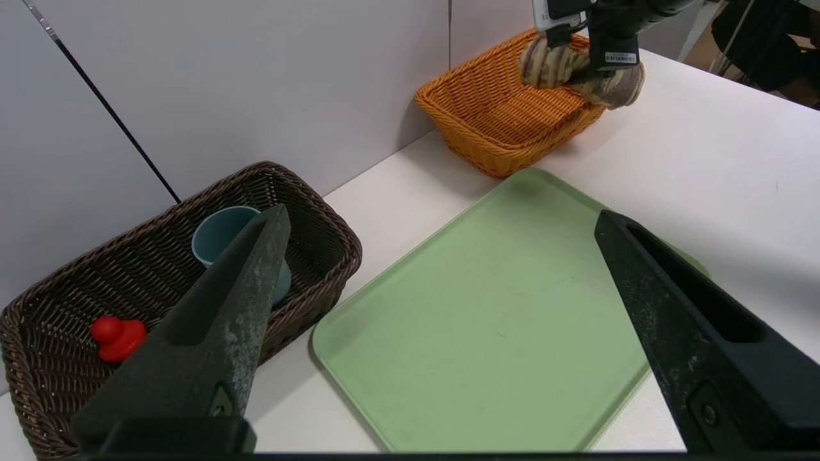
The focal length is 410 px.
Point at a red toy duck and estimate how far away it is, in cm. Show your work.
Position in the image: (118, 333)
Endpoints: (114, 362), (120, 320)
Apparent span = √((120 − 114)² + (362 − 320)²) = 42 px
Physical span ≈ 4.2 cm
Depth = focal length × physical span ÷ apparent span = 410 × 4.2 ÷ 42 = 41.0 cm
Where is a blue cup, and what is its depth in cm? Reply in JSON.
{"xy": [223, 225], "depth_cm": 42.0}
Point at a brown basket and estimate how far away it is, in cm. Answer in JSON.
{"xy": [126, 282], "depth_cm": 43.6}
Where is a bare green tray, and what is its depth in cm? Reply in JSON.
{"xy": [479, 353], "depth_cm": 42.4}
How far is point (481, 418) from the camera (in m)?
0.384
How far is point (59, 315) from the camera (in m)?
0.403
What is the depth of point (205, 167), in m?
0.442
